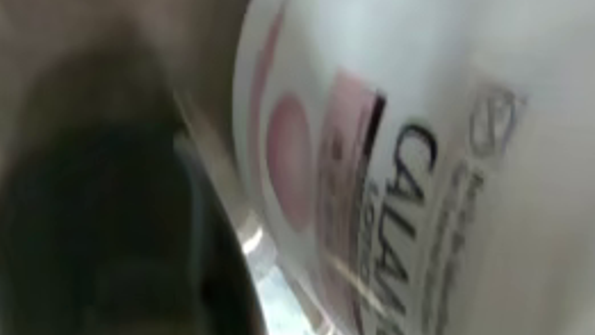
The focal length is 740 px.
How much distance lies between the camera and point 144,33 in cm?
14.6

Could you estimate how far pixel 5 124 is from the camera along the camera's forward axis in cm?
14.4

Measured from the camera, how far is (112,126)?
14.1 centimetres

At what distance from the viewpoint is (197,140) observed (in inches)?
6.11

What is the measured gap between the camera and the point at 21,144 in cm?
14.7

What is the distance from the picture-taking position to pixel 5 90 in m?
0.14

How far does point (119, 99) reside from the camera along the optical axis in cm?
14.9

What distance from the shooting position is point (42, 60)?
0.14 metres
